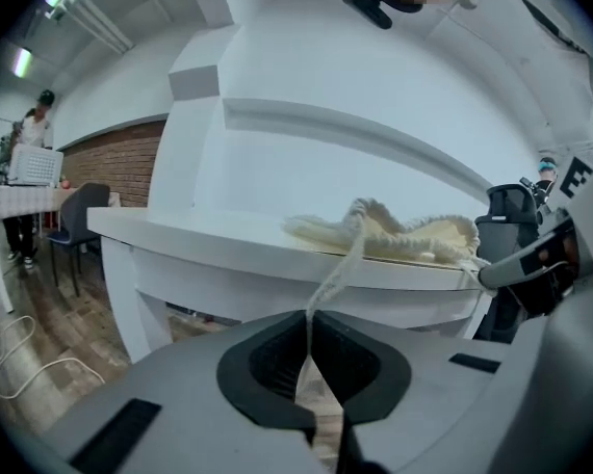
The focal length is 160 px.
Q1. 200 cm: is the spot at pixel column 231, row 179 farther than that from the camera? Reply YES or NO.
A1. NO

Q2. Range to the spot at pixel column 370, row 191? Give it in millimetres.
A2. 1050 mm

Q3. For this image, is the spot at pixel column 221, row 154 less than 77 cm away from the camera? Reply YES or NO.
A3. NO

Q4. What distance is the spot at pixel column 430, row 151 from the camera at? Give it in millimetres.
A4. 916 mm

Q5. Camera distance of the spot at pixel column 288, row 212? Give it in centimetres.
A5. 106.9 cm

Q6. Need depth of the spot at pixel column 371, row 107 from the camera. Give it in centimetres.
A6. 82.9 cm

